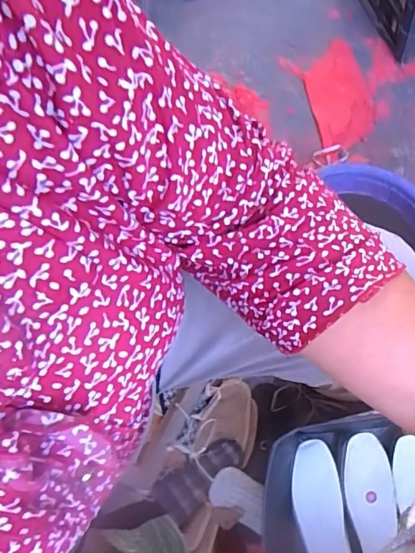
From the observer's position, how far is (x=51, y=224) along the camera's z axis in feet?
0.751

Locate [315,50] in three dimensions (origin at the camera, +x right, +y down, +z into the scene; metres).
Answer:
(0.241, -0.492, 1.049)

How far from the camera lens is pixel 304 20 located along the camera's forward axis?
42.82 inches

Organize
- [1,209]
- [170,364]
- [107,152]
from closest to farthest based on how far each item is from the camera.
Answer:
[1,209], [107,152], [170,364]

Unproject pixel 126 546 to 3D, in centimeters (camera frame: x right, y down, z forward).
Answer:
(-10.7, 38.3, 71.1)

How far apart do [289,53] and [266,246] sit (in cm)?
89.7

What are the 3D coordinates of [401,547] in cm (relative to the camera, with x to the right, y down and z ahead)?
(10.2, 14.4, 23.5)

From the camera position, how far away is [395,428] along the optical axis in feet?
2.245

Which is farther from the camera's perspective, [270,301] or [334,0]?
[334,0]

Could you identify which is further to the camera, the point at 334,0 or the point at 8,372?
the point at 334,0

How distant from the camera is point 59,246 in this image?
236mm

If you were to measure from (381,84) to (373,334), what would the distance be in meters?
0.888

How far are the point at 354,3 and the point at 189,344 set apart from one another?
98.6 cm

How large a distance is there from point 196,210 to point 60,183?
75mm

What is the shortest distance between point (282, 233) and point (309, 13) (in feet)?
3.287

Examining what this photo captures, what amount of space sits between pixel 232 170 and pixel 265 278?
68 millimetres

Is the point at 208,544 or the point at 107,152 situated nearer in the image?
the point at 107,152

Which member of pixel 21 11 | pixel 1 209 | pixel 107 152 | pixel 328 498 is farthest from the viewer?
pixel 328 498

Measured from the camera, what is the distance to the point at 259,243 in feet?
0.973

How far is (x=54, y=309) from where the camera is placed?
0.248 metres

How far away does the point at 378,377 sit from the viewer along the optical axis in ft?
0.912

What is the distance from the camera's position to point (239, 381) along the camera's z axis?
78.1 cm

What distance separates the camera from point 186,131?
0.259 m
